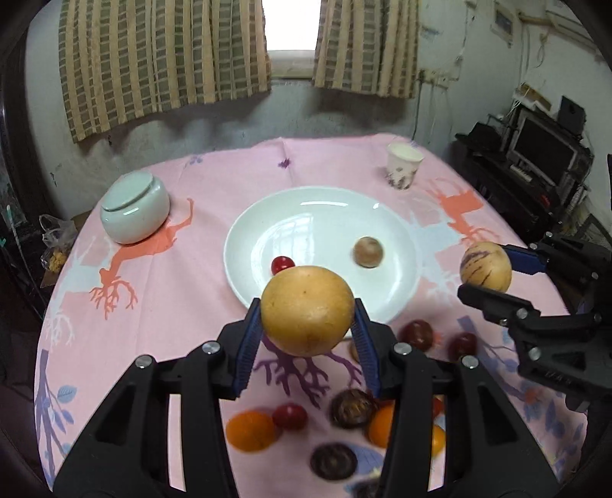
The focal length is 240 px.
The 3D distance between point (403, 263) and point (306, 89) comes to 86.9 centimeters.
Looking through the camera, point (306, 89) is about 83.7 centimeters away.
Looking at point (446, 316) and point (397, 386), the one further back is point (446, 316).
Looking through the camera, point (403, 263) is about 29.7 centimeters away.
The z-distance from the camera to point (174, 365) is 7.1 centimeters.
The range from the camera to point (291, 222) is 35.8 centimeters.
